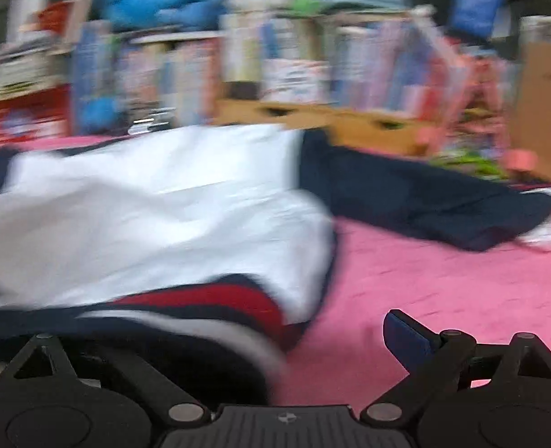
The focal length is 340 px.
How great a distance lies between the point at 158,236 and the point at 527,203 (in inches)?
15.53

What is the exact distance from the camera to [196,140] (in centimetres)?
36.8

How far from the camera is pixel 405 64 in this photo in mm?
650

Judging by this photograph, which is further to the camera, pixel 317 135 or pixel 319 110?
pixel 319 110

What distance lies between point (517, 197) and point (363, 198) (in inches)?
7.43

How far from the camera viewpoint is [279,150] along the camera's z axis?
13.34 inches

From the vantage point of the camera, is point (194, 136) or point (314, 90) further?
point (314, 90)

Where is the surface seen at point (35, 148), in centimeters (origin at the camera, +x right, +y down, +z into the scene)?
(-54.0, -17.4, 61.0)

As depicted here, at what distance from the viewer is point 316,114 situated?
2.194ft

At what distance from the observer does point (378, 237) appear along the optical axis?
32.1cm

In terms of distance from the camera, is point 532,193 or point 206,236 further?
point 532,193

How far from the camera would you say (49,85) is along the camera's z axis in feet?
1.830

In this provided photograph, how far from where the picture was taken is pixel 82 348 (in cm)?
7.8

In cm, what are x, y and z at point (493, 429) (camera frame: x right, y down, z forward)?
(3.8, 3.6, 4.3)

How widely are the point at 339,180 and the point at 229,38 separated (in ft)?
1.644

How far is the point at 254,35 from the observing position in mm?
670

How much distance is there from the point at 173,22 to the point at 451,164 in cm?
64.4

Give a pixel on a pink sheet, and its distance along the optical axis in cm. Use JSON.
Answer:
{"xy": [482, 284], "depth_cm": 25.0}
